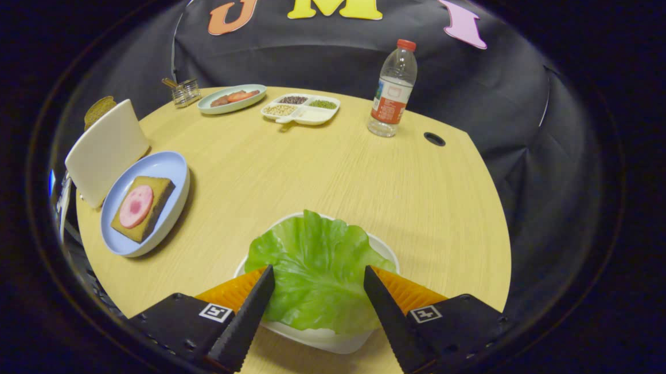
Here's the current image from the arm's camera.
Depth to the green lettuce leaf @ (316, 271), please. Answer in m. 0.135 m
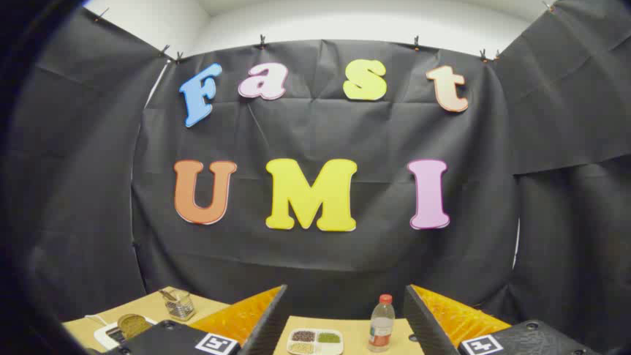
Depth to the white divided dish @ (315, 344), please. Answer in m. 0.504 m
